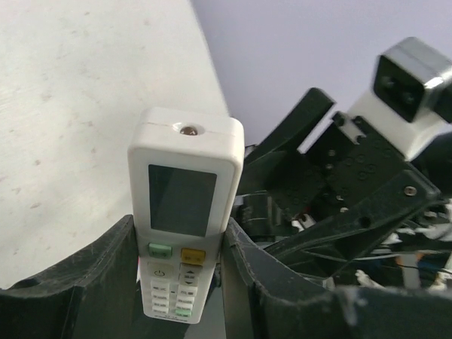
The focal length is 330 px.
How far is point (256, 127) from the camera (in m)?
0.80
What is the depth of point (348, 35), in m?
0.62
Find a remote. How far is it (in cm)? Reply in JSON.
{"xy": [185, 152], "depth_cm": 9.6}
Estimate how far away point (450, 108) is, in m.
0.20
